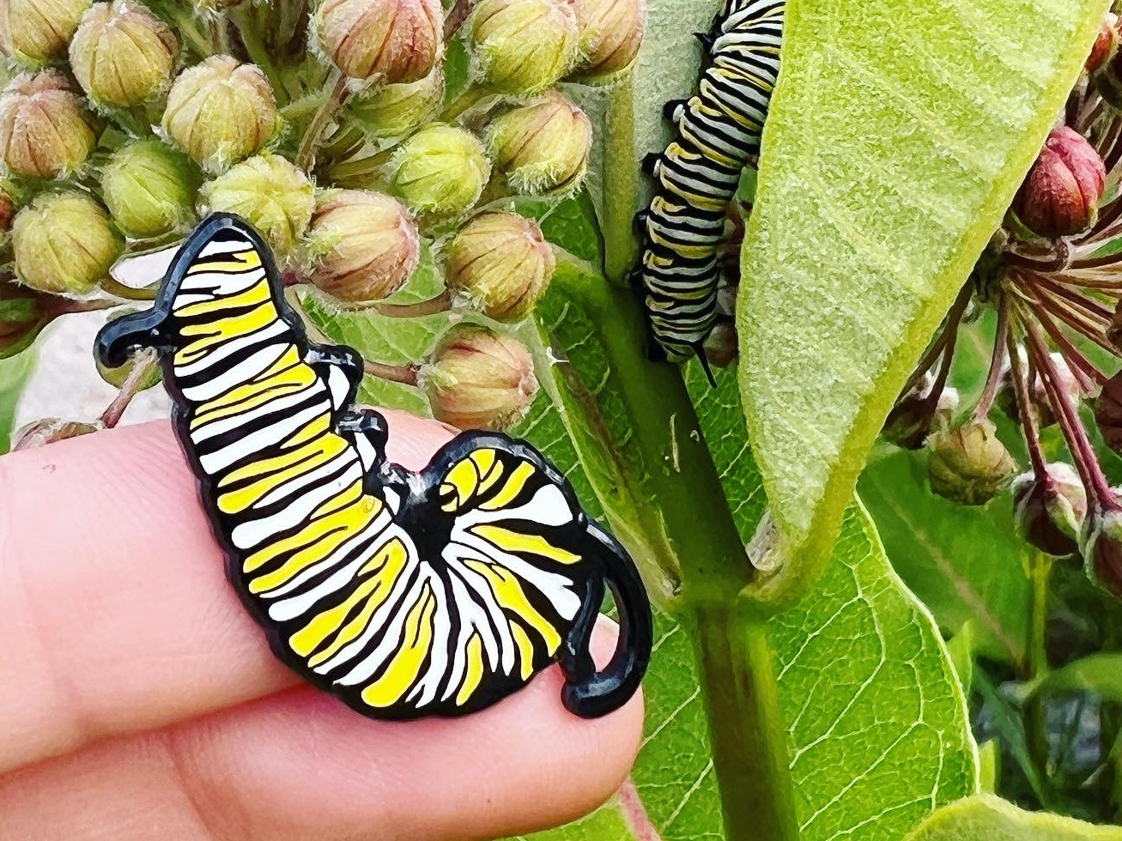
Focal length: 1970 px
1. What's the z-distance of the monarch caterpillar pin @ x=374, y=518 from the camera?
The monarch caterpillar pin @ x=374, y=518 sits about 12.0 cm away.
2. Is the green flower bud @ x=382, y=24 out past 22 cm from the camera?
nope
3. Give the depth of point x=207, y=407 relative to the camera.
I'd say 11.7 cm.
